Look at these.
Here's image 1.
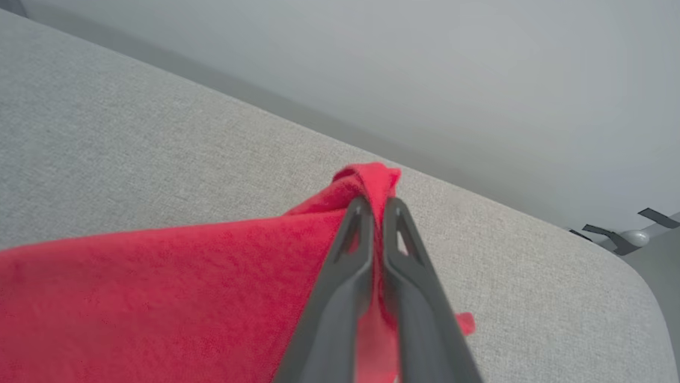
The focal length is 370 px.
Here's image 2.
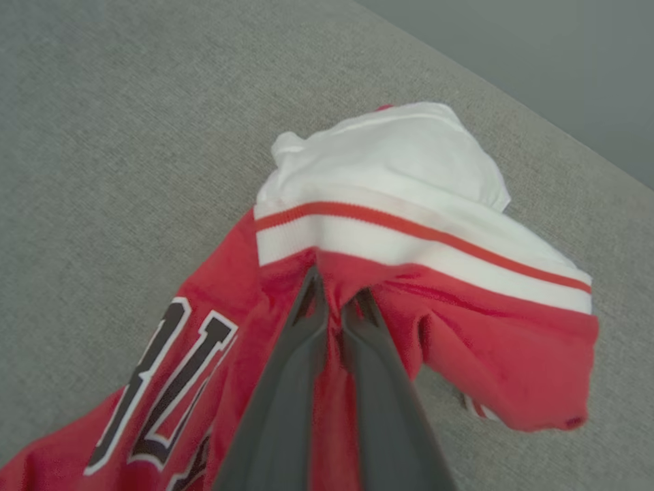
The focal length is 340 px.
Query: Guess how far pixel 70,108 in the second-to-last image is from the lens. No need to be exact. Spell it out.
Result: Thirty-one centimetres.
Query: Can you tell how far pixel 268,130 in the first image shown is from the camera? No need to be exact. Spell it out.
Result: Thirty-six centimetres.
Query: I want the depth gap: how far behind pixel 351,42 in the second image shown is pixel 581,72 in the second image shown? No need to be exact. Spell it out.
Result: Thirteen centimetres.
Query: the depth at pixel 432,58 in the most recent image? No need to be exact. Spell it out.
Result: Twenty-two centimetres.
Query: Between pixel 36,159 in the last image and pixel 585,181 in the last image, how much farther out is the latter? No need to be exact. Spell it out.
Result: Four centimetres.
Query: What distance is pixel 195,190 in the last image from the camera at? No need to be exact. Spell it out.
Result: Sixteen centimetres.
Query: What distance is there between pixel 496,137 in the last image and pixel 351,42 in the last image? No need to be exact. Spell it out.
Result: Eleven centimetres.
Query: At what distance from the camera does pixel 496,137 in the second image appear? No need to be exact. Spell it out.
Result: Twenty centimetres.
